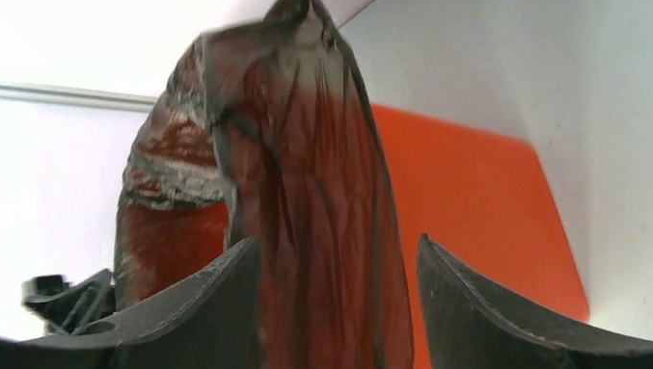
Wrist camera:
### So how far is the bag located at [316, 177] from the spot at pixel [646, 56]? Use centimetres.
Approximately 37.2 cm

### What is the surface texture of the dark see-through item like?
It is thin, wrinkled and creased.

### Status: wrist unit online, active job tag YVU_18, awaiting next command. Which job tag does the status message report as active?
YVU_18

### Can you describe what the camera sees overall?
A dark, see-through, crinkled bag-like item hangs in the middle, between two dark gripper fingers at the bottom edge. Behind it is a flat red-orange object with rounded corners, against pale surfaces. A small, blurry dark item is at the lower left.

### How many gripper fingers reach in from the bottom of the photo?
There are two gripper fingers.

